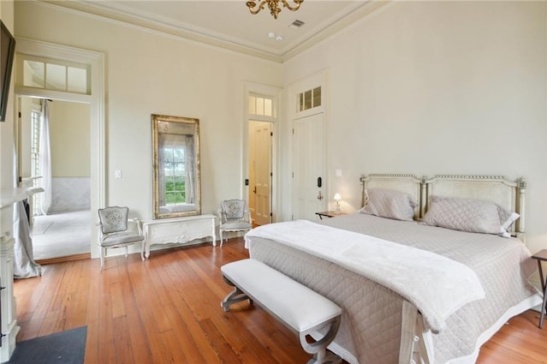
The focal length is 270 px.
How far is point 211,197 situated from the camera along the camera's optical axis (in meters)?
4.86

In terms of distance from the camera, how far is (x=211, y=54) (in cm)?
482

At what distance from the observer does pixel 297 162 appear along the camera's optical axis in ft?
17.4

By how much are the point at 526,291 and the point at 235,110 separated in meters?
4.65

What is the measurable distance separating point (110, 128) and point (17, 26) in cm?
159

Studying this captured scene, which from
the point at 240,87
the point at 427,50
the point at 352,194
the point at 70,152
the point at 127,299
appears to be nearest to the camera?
the point at 127,299

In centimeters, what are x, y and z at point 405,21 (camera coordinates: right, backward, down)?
(170, -342, -206)

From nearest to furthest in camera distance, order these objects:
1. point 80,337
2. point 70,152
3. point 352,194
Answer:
point 80,337 → point 352,194 → point 70,152

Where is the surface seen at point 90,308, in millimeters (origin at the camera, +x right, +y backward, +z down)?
(-1745, -2525, 1207)

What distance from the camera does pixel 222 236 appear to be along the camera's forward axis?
4.69 m

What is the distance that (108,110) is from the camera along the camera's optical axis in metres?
3.97

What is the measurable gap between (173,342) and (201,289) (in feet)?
2.92

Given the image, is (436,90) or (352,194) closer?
(436,90)

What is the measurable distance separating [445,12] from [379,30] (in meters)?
0.88

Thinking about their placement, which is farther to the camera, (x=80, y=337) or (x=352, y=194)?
(x=352, y=194)

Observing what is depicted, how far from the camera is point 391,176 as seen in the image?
11.8ft

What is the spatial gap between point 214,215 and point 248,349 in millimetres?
3047

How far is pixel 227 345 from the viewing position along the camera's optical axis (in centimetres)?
198

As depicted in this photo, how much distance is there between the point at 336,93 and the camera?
173 inches

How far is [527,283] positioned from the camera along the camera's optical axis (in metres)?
2.29

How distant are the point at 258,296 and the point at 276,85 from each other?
15.3 feet

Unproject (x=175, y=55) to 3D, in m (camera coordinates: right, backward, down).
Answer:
(-1.66, -4.48, -2.13)

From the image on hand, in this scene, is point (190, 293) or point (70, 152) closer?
point (190, 293)
